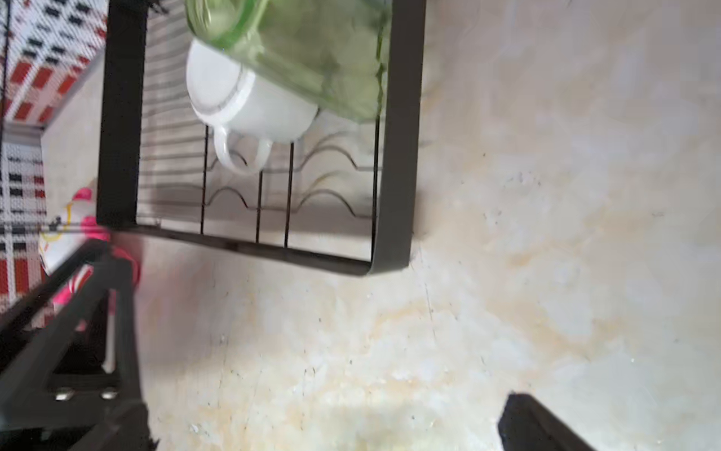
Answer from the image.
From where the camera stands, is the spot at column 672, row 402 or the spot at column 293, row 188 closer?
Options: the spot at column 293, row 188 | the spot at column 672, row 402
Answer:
the spot at column 672, row 402
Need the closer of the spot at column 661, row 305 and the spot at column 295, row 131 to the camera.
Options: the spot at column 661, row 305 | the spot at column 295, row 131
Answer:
the spot at column 661, row 305
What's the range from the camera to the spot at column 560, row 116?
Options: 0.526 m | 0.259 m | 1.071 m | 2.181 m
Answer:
0.259 m
